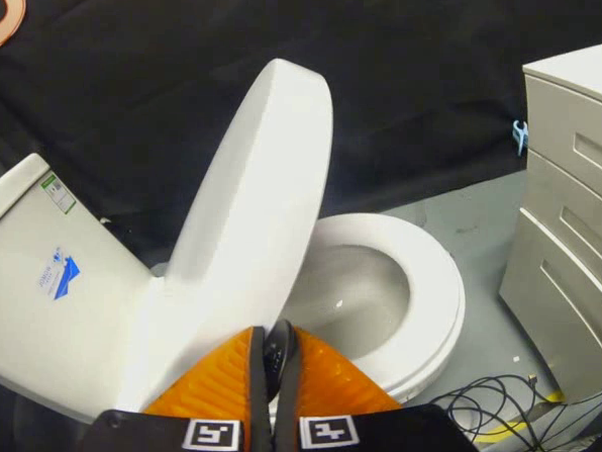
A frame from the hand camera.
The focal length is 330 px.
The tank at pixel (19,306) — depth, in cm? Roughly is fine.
The tank at pixel (19,306) sits about 30 centimeters away.
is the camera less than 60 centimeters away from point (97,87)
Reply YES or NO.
NO
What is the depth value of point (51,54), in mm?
That's 678 millimeters.
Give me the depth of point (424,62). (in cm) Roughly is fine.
That's 84 centimeters.
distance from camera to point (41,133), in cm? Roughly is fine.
I'd say 92 centimeters.
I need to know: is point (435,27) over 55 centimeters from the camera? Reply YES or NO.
YES
